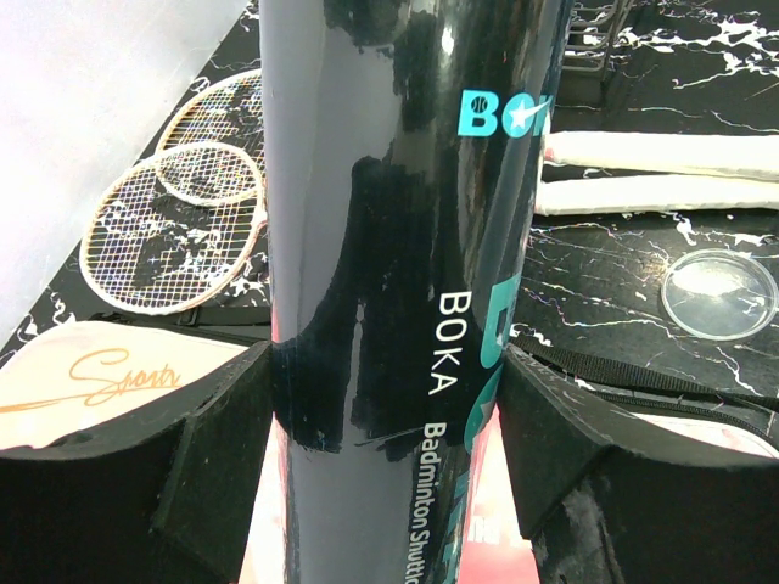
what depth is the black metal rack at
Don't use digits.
Eighteen inches
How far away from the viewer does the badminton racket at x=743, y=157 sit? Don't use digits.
Twelve inches
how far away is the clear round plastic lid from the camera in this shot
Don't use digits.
Thirteen inches
